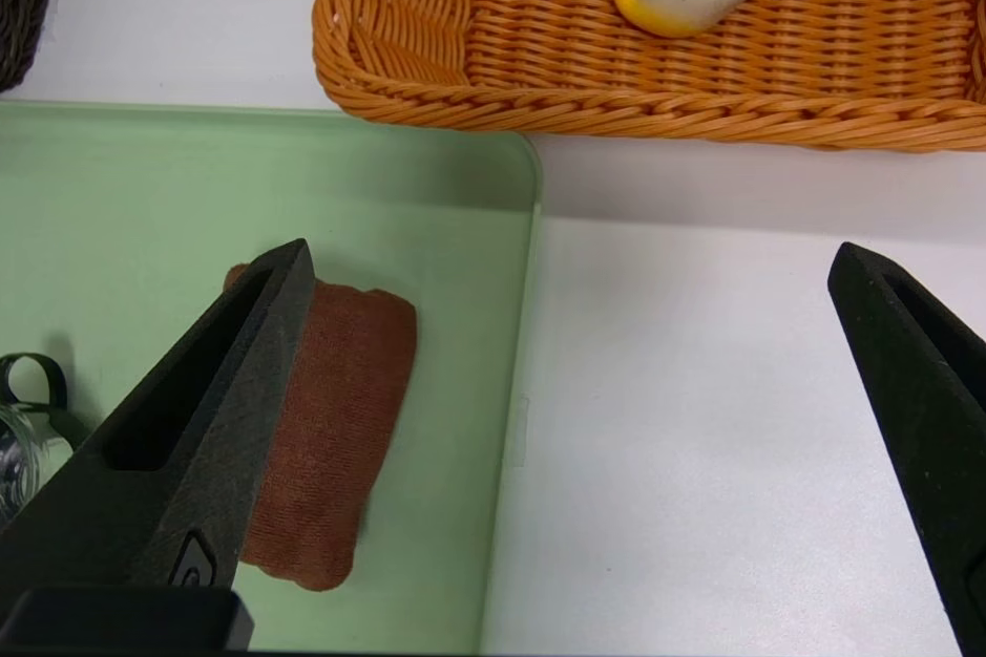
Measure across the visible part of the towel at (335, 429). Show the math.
Physical size ≈ 12.0 cm
Edge pixels: (293, 582), (375, 289)
Size in pixels = sqrt((375 - 293)^2 + (582 - 289)^2) = 304 px
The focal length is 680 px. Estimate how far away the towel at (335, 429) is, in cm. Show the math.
Distance from the camera = focal length * physical size / size in pixels = 680 * 12.0 / 304 = 26.8 cm
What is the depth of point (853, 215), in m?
0.30
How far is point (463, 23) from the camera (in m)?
0.33
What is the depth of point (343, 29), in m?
0.26
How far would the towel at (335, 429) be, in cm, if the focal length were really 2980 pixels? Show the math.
Distance from the camera = focal length * physical size / size in pixels = 2980 * 12.0 / 304 = 117.6 cm
